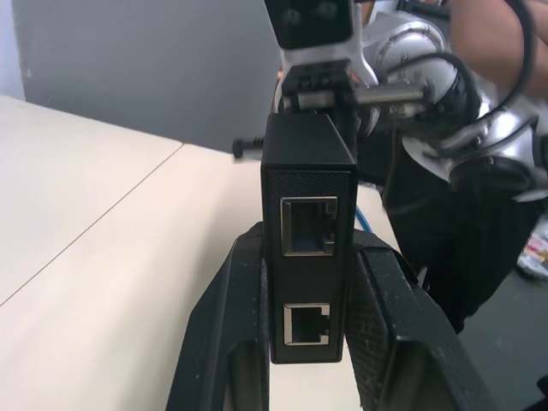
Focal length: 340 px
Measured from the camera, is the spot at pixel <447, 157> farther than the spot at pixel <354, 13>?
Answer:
yes
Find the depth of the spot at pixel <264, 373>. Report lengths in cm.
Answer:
approximately 6 centimetres
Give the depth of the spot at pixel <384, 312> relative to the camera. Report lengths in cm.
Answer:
approximately 6 centimetres
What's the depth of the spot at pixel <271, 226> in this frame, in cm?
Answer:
approximately 8 centimetres
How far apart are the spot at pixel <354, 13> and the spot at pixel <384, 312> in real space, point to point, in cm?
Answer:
approximately 16 centimetres
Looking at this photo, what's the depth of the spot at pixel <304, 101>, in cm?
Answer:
approximately 18 centimetres
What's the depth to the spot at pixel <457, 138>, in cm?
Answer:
approximately 30 centimetres
